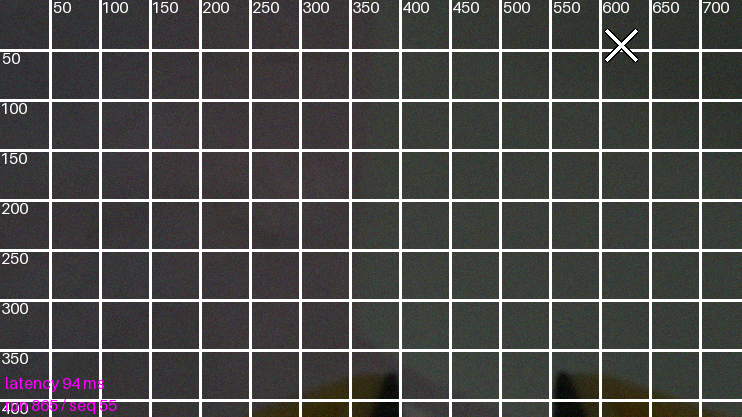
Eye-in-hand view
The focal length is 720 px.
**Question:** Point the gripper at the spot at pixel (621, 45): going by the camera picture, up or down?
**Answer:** up

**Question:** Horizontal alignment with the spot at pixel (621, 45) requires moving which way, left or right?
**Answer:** right

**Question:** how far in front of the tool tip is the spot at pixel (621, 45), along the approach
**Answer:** 6.2 cm

